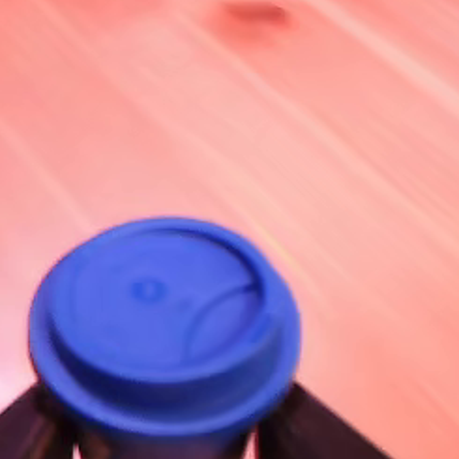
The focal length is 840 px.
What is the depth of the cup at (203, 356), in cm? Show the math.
True size: about 3.2 cm
Edges: (71, 417), (298, 313)
Size in the image = sqrt((298 - 71)^2 + (417 - 313)^2) = 250 px
Depth = focal length * true size / size in the image = 840 * 3.2 / 250 = 10.8 cm
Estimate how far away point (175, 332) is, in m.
0.10
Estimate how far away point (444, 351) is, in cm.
22.9
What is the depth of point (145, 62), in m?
0.31
